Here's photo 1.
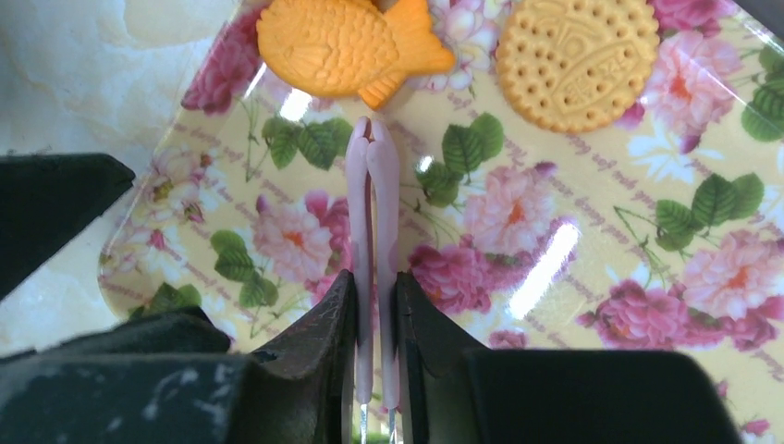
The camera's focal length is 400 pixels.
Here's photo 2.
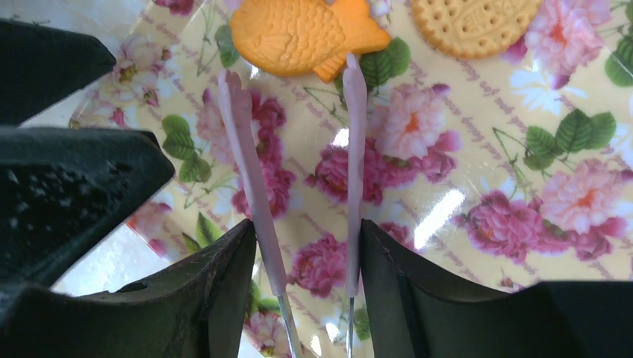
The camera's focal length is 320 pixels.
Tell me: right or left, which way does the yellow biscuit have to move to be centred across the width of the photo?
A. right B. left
B
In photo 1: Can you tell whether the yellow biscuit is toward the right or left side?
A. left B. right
B
